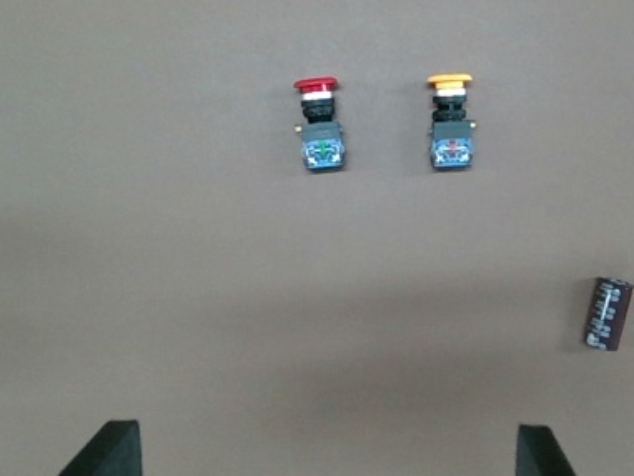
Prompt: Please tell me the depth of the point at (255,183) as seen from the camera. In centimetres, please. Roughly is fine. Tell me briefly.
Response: 59 cm from the camera.

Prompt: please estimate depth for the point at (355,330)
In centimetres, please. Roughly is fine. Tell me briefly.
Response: Around 60 cm.

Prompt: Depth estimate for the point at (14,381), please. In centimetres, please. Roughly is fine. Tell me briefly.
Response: 64 cm or so.

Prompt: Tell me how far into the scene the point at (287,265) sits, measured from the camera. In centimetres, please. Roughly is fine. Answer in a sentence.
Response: The point at (287,265) sits about 60 cm away.

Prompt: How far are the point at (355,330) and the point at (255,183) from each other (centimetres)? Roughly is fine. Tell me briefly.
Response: Around 16 cm.

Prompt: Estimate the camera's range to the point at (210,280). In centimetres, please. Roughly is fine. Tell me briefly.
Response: 61 cm from the camera.

